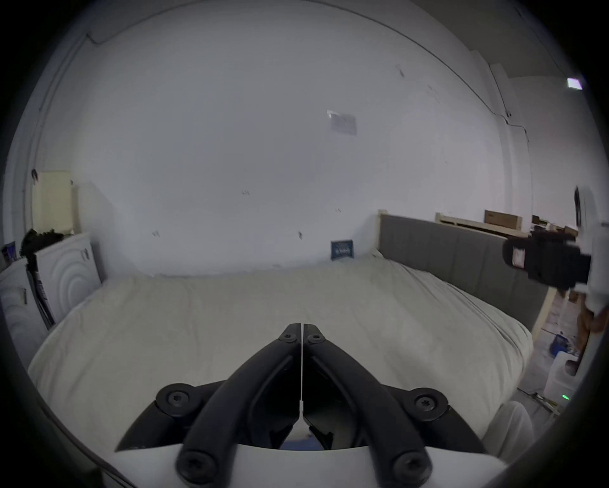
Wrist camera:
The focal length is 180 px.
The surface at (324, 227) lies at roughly 1234 mm from the camera.
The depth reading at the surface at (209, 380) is 319 mm.
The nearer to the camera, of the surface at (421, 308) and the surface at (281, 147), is the surface at (421, 308).
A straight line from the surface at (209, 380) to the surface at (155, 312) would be 444 mm long.
